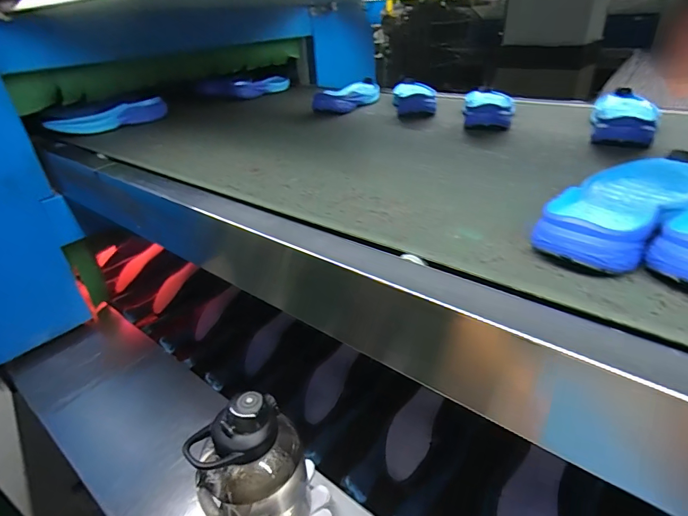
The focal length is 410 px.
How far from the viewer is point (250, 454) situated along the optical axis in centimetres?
45.5

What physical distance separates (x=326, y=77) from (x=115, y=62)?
0.599 meters

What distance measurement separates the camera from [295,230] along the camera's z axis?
1.403 feet

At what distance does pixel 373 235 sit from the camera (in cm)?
41.8

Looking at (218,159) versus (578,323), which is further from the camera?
(218,159)

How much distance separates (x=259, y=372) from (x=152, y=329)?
298 mm

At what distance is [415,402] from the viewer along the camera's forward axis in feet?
2.284

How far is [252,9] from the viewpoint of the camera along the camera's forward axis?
3.542ft

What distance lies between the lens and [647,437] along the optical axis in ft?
1.394

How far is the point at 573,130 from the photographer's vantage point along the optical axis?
2.295 ft

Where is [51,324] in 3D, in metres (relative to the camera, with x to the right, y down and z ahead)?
(-0.898, 0.203, 1.267)

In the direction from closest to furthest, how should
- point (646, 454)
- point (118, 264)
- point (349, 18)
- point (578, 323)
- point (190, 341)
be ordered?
point (578, 323) < point (646, 454) < point (190, 341) < point (118, 264) < point (349, 18)

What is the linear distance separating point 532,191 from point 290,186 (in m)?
0.298

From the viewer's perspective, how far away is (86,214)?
0.792m

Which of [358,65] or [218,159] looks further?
[358,65]

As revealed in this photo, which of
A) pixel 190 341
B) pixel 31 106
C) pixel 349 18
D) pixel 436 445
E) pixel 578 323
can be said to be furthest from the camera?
pixel 349 18

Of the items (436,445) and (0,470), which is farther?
(0,470)

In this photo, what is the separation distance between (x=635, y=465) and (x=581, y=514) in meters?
0.195

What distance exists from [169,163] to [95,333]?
43.2 centimetres

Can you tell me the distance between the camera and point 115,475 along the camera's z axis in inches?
24.25

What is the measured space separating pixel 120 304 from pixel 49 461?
34.6 centimetres

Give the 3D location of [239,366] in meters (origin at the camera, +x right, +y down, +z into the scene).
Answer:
(-0.216, 0.223, 0.851)

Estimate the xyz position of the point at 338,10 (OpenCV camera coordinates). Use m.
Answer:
(-0.015, -0.713, 1.189)
